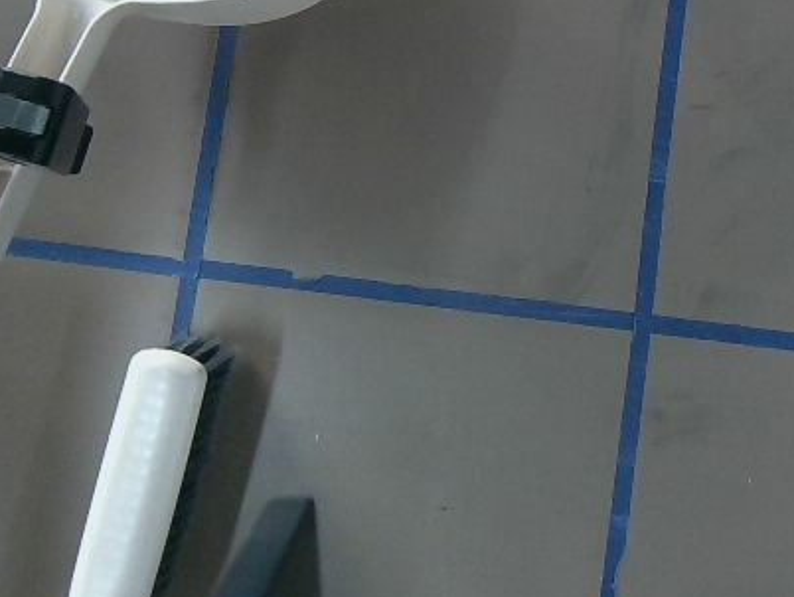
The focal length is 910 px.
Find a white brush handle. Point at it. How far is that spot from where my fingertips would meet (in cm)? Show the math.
Where the fingertips would meet: at (592, 519), depth ≈ 16.0 cm
White brush handle: at (157, 414), depth ≈ 43.0 cm
Forward = object depth - fingertip depth = 43.0 - 16.0 = 27.0 cm
Right of the fingertips ≈ -18.7 cm
Down from the fingertips ≈ 5.3 cm
Total distance = √(forward² + right² + down²) = √(27.0² + (-18.7)² + 5.3²) = 33.3 cm
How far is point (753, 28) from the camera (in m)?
0.499
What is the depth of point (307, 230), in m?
0.491
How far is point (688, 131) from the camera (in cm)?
49.5
